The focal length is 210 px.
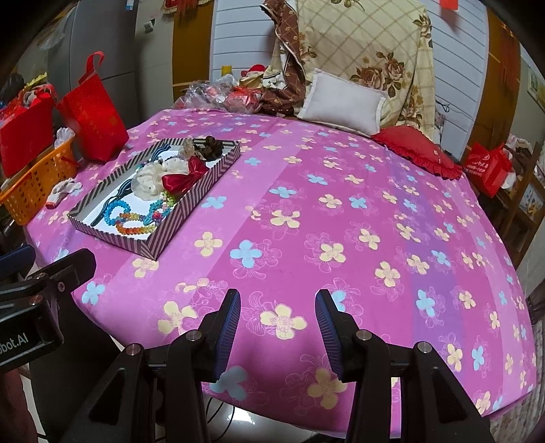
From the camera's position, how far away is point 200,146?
0.46 m

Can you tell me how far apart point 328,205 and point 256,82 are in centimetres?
103.2

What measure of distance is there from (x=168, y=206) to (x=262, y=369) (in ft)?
0.88

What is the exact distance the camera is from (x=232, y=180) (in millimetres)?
380

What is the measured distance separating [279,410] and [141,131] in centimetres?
89.3

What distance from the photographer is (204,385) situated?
150 millimetres

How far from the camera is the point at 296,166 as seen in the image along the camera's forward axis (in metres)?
0.44

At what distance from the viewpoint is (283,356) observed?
0.584 ft

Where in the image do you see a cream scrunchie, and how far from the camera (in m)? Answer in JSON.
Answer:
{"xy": [150, 179], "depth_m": 0.326}

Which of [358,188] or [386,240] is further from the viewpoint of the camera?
[358,188]

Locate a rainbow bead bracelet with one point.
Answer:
(135,229)

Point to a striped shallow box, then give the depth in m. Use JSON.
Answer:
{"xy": [191, 201], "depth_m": 0.294}

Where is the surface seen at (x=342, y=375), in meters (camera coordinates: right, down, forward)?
(0.026, 0.051, 0.065)

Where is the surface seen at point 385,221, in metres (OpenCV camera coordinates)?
(0.197, -0.035, 0.336)

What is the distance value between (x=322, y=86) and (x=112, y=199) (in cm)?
109.9

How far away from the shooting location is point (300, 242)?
28.4 centimetres

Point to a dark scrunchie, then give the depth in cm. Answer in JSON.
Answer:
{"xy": [209, 145], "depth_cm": 40.7}

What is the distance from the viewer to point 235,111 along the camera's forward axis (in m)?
0.86

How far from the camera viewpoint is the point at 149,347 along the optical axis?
16.5 cm

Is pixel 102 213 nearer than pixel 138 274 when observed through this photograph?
No

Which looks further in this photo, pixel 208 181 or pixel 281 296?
pixel 208 181

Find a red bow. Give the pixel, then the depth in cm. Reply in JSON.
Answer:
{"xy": [184, 179], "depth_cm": 31.6}

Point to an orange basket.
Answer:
(34, 184)
